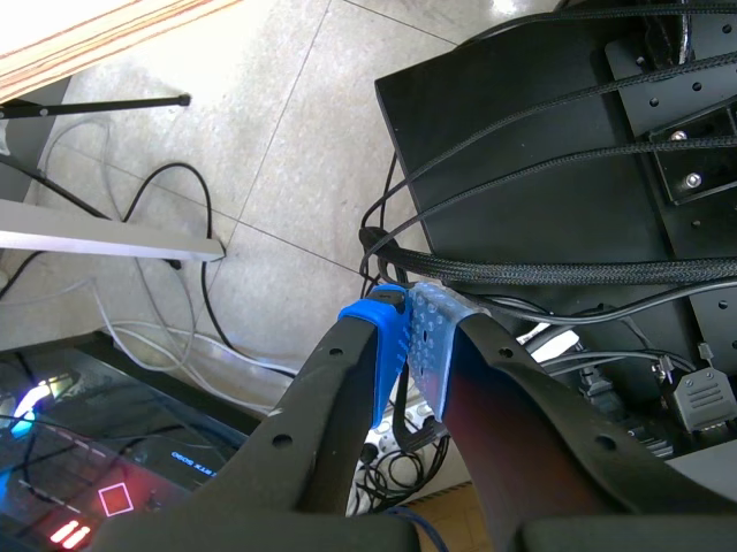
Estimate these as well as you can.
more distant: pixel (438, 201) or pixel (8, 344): Pixel (8, 344).
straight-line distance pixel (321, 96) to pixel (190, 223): 14.0 in.
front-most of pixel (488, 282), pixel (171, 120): Pixel (488, 282).
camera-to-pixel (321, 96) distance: 33.6 in.
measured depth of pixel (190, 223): 35.1 in.
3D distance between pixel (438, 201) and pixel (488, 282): 2.8 in.
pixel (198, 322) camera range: 35.3 in.
